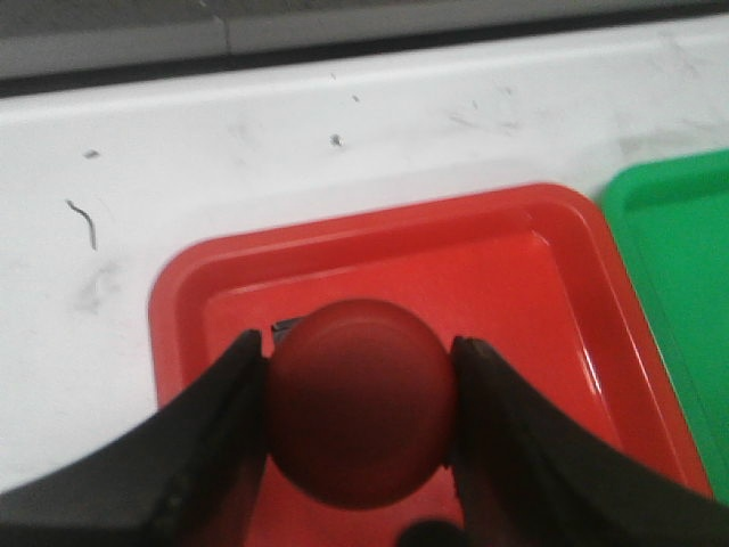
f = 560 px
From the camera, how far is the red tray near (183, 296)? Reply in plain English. That's 29 centimeters.
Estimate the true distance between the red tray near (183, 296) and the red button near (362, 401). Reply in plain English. I get 21 centimeters.
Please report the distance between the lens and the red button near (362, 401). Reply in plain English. That's 10 centimeters.
